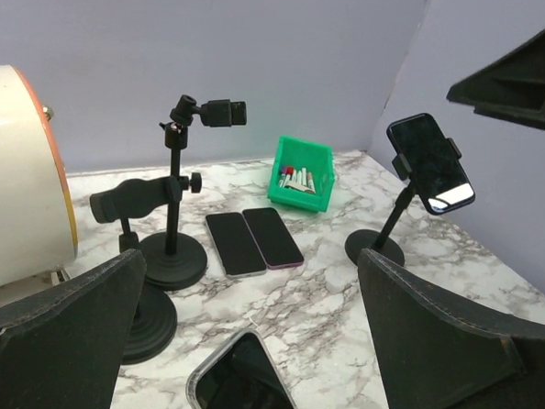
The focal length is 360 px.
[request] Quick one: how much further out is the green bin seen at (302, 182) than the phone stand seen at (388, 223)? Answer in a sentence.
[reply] The green bin seen at (302, 182) sits deeper in the scene than the phone stand seen at (388, 223), by 0.170 metres.
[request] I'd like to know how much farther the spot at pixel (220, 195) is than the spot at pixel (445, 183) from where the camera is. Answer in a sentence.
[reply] How much farther the spot at pixel (220, 195) is than the spot at pixel (445, 183) from the camera: 0.211 metres.
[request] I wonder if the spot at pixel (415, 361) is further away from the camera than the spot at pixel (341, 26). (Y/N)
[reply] N
